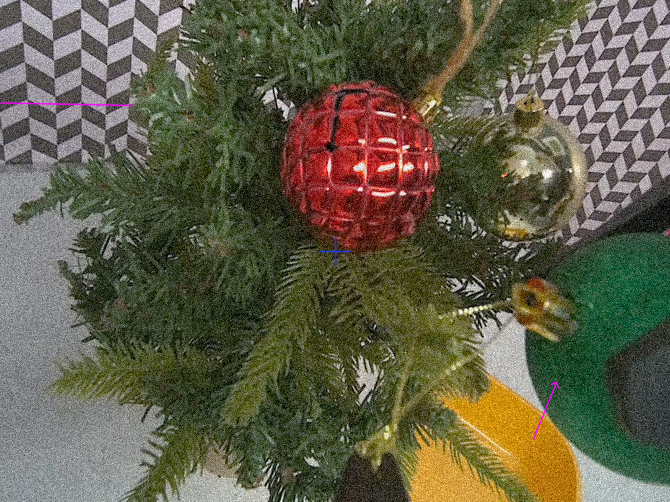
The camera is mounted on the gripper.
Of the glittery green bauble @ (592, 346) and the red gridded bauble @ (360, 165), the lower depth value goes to the glittery green bauble.
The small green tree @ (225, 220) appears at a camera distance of 0.144 m.
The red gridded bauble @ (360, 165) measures 0.051 m across.
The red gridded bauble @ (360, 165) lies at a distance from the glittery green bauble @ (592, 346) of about 0.078 m.
